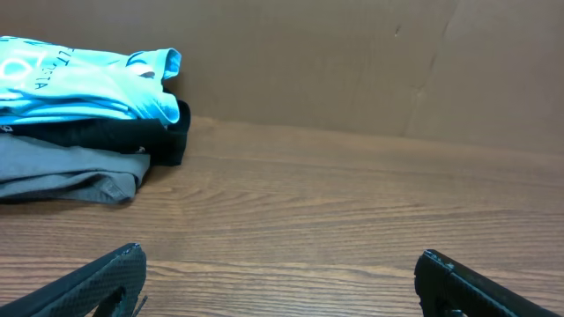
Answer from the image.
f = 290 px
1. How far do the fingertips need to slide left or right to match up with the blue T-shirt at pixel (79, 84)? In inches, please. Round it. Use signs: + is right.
-10
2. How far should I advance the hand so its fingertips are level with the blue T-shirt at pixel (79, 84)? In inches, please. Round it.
11
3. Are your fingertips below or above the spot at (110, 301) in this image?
above
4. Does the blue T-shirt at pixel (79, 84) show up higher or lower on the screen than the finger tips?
higher
